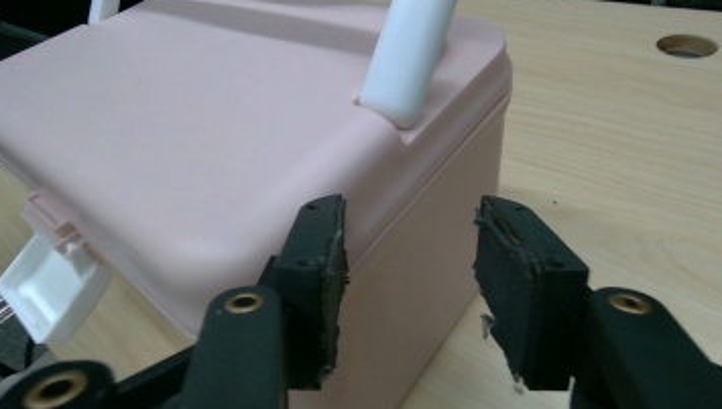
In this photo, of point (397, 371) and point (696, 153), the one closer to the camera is point (397, 371).
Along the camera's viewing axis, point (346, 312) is 0.133 m out.
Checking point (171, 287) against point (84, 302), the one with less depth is point (171, 287).
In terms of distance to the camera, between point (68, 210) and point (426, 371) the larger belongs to point (426, 371).
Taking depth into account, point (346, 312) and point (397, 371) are 0.079 m apart.
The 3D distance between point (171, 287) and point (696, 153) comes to 0.351 m.
